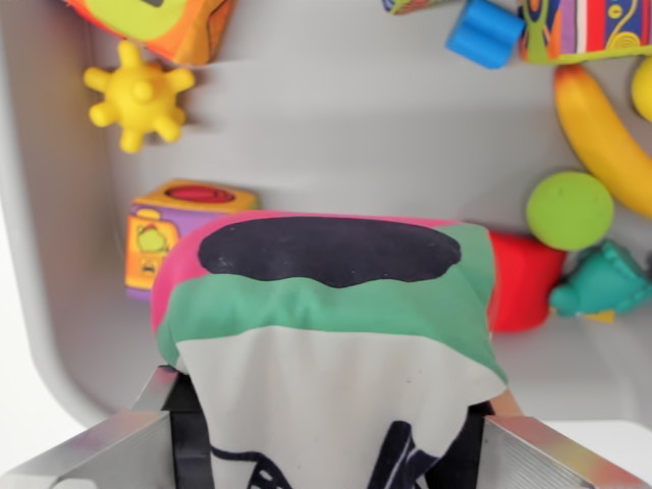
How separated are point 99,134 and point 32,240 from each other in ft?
0.36

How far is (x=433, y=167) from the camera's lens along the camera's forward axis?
426mm

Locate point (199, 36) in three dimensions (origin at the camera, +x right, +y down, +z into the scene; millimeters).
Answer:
(-88, -138, 341)

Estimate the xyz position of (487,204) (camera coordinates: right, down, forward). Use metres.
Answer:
(0.129, -0.035, 0.434)

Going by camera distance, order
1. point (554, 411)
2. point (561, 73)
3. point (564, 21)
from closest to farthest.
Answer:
point (564, 21)
point (561, 73)
point (554, 411)

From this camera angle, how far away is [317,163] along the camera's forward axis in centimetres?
42.7

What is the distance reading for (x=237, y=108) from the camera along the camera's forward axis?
0.41 metres

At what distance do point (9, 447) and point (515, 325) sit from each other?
494mm

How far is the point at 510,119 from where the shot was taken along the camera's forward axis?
16.30 inches

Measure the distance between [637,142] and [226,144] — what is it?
0.33 meters

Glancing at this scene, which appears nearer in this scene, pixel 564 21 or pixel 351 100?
pixel 564 21

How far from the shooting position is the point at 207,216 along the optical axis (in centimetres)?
36.1

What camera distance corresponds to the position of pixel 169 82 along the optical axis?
0.38 meters

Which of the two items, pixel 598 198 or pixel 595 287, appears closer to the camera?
pixel 598 198

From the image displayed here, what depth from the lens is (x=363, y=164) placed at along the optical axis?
426 millimetres

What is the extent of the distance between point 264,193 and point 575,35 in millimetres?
252

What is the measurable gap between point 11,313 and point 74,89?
21.9cm

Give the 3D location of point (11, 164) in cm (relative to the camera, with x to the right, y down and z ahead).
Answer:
(-20.2, -5.1, 32.7)

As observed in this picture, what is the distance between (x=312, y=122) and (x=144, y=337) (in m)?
0.22

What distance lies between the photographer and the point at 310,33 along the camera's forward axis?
39.8 cm

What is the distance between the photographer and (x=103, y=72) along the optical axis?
0.38 m

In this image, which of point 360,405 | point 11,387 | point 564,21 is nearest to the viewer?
point 360,405

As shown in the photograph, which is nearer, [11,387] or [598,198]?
[598,198]
